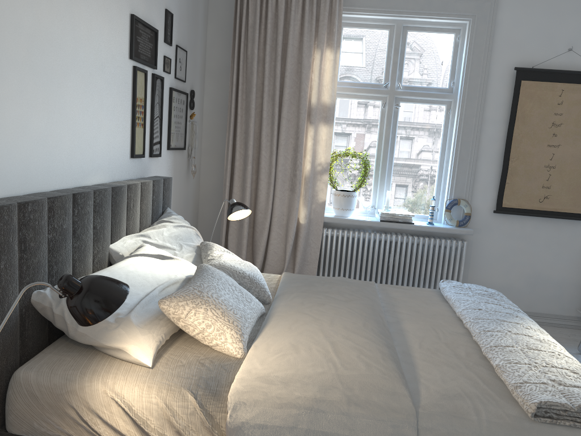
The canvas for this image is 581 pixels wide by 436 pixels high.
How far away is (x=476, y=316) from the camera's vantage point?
7.36 feet

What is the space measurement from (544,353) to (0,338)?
6.22 ft

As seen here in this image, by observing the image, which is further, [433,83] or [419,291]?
[433,83]

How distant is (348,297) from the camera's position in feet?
7.73

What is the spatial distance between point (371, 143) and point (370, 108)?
0.29m

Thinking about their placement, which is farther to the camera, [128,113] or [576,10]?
[576,10]

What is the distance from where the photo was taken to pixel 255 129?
3.99 m

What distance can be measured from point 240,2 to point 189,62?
624 millimetres

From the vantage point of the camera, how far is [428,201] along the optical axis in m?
4.25

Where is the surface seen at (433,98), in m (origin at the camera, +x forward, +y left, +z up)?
(4.07, -1.16, 1.04)

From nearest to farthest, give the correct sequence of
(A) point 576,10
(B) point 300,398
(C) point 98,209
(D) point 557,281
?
(B) point 300,398, (C) point 98,209, (A) point 576,10, (D) point 557,281

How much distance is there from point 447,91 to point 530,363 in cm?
282

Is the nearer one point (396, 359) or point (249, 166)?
point (396, 359)

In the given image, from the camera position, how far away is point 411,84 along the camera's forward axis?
13.5ft

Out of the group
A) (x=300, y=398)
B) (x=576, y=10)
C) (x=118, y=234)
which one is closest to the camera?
(x=300, y=398)

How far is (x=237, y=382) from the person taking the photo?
159 cm

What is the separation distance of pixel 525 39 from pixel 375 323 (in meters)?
2.95

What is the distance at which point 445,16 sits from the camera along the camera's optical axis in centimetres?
389

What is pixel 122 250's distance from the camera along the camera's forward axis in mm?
2360

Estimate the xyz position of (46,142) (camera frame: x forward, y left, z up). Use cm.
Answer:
(202, 98, 34)

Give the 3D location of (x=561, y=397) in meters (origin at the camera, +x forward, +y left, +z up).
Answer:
(1.55, -0.84, -0.53)

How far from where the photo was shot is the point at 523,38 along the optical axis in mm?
3870

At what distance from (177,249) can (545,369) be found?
177 cm
